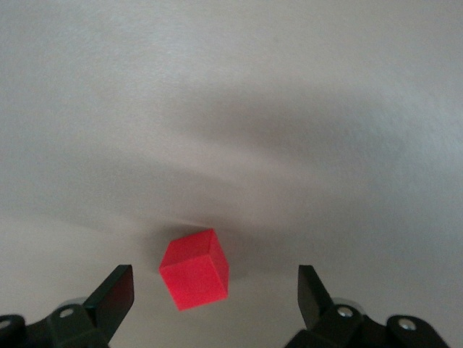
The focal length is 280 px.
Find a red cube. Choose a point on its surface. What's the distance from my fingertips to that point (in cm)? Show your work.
Where the fingertips would meet: pixel (216, 283), depth ≈ 16.4 cm
Red cube: pixel (193, 268), depth ≈ 15.2 cm
Forward = object depth − fingertip depth = 15.2 − 16.4 = -1.2 cm
Right of the fingertips ≈ -1.2 cm
Down from the fingertips ≈ -1.3 cm
Distance = √(forward² + right² + down²) = √((-1.2)² + (-1.2)² + (-1.3)²) = 2.1 cm
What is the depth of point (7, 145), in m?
0.172
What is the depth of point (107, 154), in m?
0.172
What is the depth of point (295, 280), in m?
0.193
